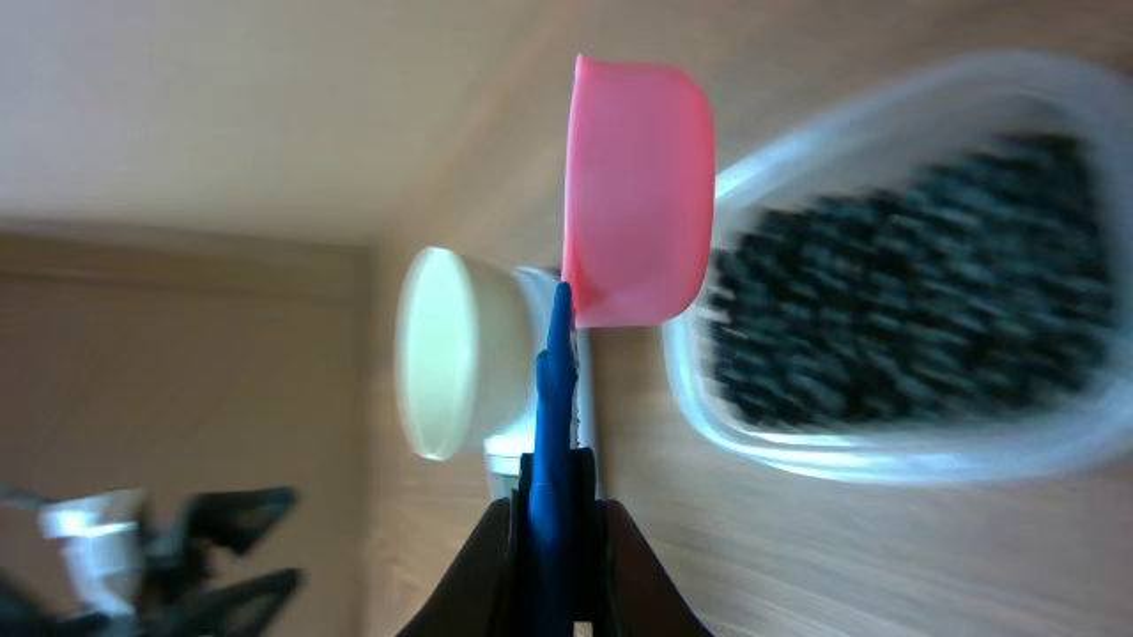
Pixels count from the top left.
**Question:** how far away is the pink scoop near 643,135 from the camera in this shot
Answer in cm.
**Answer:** 13.1 centimetres

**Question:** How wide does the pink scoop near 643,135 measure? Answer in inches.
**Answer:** 1.3 inches

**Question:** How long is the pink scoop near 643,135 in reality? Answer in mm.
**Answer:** 61 millimetres

